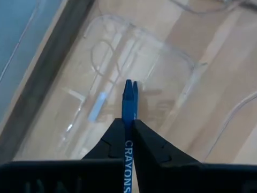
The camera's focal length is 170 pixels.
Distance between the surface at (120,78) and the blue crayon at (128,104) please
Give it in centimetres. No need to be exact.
Close to 11 cm.

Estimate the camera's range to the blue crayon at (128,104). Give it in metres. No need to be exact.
Close to 0.10 m.

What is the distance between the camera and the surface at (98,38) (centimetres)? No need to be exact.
Somewhere near 21 cm.

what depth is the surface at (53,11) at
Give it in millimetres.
The depth is 198 mm.

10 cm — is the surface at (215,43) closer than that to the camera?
nope

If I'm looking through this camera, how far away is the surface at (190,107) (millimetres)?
I'd say 215 mm.

